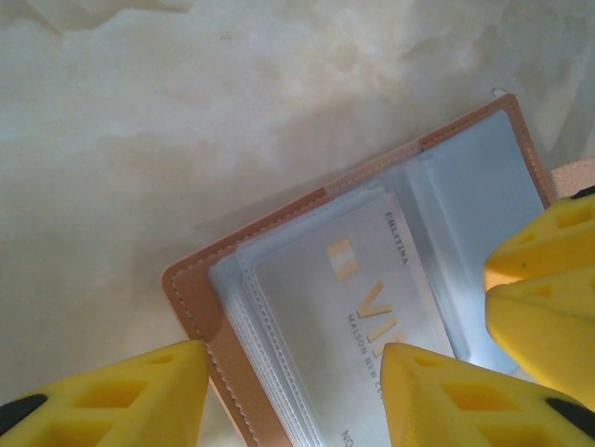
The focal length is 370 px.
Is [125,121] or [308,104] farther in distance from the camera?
[308,104]

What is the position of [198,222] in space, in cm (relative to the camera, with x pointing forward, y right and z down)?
(10.7, -2.7, -0.1)

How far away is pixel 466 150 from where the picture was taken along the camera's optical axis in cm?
14.3

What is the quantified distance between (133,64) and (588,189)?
14.2 cm

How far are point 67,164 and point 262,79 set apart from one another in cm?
6.2

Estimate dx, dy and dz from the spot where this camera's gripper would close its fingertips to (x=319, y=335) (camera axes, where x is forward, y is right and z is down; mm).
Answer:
(15, 7, -2)

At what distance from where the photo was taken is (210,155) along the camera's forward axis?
0.357 ft

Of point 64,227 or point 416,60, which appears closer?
point 64,227

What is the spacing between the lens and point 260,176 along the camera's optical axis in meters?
0.12

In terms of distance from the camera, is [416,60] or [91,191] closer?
[91,191]

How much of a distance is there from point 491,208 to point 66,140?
0.15 m

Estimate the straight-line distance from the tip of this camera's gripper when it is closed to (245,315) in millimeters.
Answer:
19

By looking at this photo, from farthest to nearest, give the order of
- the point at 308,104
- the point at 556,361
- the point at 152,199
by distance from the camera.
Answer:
the point at 308,104
the point at 152,199
the point at 556,361

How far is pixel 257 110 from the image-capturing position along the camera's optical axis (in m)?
0.12

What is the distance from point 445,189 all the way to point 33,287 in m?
0.13

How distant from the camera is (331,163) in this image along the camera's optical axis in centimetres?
12.5

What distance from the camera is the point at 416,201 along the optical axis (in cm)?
13.3

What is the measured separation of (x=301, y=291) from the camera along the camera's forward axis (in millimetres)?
107

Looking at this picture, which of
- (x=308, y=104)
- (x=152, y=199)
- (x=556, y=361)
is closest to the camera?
(x=556, y=361)

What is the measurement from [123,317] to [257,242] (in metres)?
0.04

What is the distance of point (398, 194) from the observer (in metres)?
0.13

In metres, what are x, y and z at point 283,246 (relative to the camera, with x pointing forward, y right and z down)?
(0.105, -0.002, 0.006)

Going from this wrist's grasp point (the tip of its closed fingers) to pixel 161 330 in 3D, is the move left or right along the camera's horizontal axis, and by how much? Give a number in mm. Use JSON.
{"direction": "left", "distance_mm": 37}

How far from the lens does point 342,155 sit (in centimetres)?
12.7

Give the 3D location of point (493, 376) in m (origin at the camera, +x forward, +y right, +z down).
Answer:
(0.071, 0.040, 0.029)

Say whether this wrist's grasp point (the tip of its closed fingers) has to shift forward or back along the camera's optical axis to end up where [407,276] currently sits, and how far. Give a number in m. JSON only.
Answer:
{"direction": "forward", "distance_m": 0.029}
